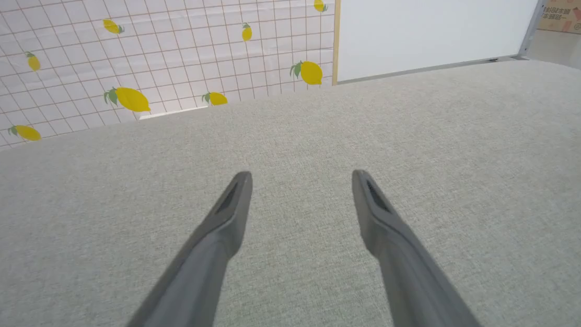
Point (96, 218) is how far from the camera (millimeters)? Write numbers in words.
two hundred seven millimetres
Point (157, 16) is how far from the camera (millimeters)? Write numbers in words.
six hundred eighty-nine millimetres
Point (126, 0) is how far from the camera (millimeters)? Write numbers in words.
six hundred forty-seven millimetres
